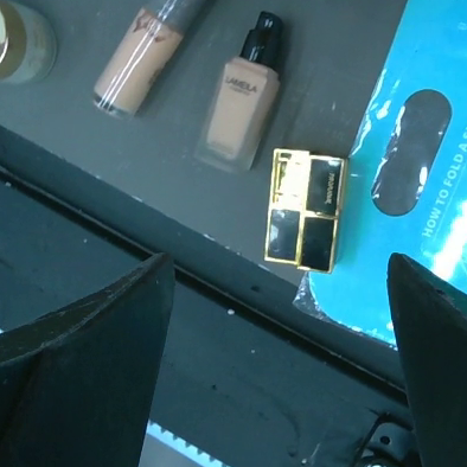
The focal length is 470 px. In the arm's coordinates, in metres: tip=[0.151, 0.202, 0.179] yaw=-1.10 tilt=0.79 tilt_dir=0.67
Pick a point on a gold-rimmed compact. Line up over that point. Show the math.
Gold-rimmed compact: at (308, 180)
Where the gripper would land: (329, 208)
Gap right in the picture: about -0.014 m
Gap up in the picture: about 0.017 m
Picture right, in the arm's axes = (cos(yaw), sin(yaw)) = (cos(-1.10), sin(-1.10)) = (0.454, -0.891)
Picture up, in the arm's axes = (-sin(yaw), cos(yaw)) = (0.891, 0.454)
Move = gap right * picture right + gap up * picture up = -0.014 * (0.454, -0.891) + 0.017 * (0.891, 0.454) = (0.009, 0.020) m
Goal = tip + move = (0.151, 0.202) + (0.009, 0.020) = (0.160, 0.222) m
Length of the move = sqrt(0.009^2 + 0.020^2) = 0.022 m
Already lined up (within 0.02 m)? 0.022 >= 0.02, so no
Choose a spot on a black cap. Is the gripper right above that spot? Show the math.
Black cap: at (261, 48)
Where the gripper would land: (329, 208)
Gap right in the picture: about -0.043 m
Gap up in the picture: about 0.099 m
Picture right, in the arm's axes = (cos(yaw), sin(yaw)) = (cos(-1.10), sin(-1.10)) = (0.454, -0.891)
Picture up, in the arm's axes = (-sin(yaw), cos(yaw)) = (0.891, 0.454)
Move = gap right * picture right + gap up * picture up = -0.043 * (0.454, -0.891) + 0.099 * (0.891, 0.454) = (0.069, 0.083) m
Goal = tip + move = (0.151, 0.202) + (0.069, 0.083) = (0.220, 0.285) m
Length of the move = sqrt(0.069^2 + 0.083^2) = 0.108 m
Lined up (within 0.02 m)? 0.108 >= 0.02, so no
